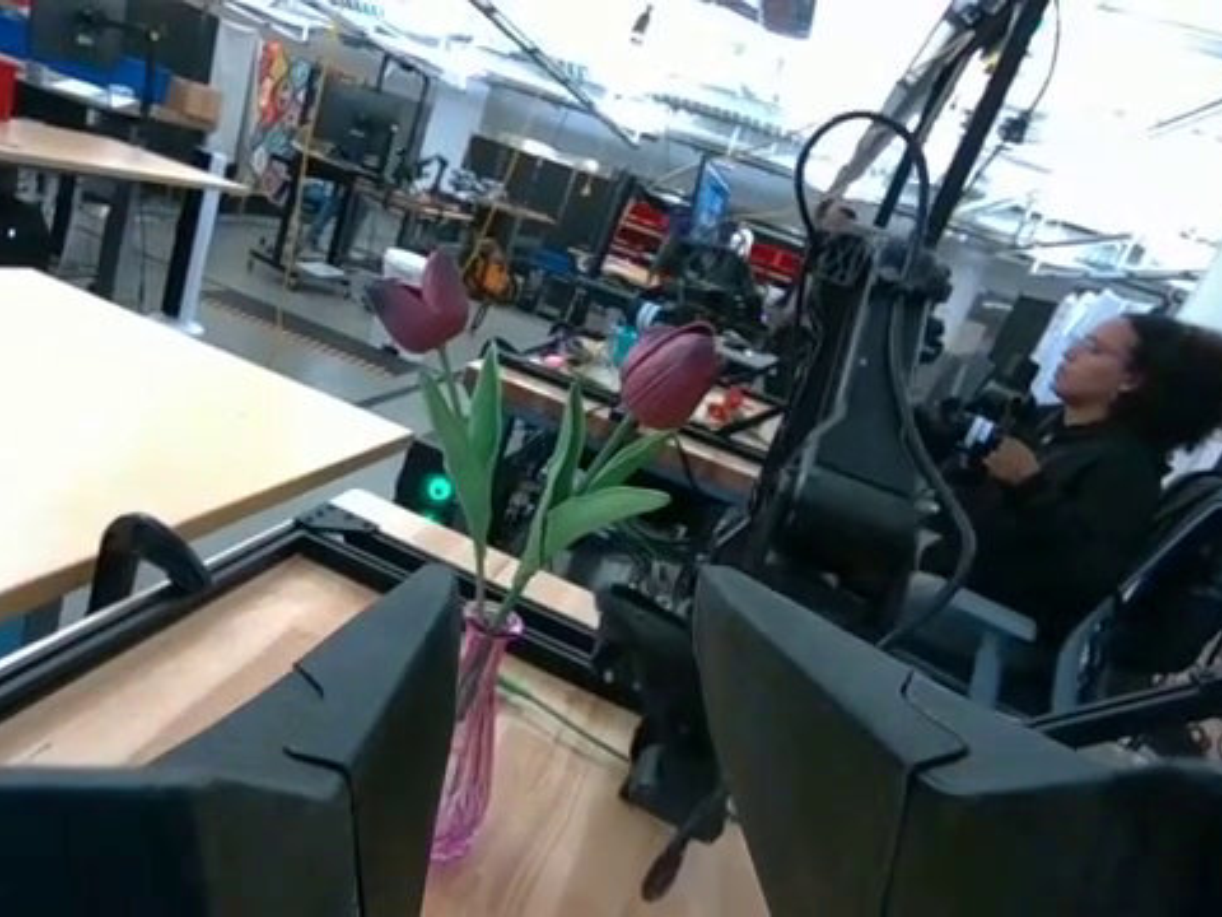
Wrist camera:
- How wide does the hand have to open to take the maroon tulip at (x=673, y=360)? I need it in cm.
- 4.2 cm
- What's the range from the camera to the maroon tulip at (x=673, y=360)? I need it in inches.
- 13.8 in
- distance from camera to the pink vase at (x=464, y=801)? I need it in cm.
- 46.9 cm
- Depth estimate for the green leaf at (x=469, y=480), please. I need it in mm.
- 430 mm
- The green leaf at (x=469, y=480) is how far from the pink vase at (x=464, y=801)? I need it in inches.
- 7.4 in
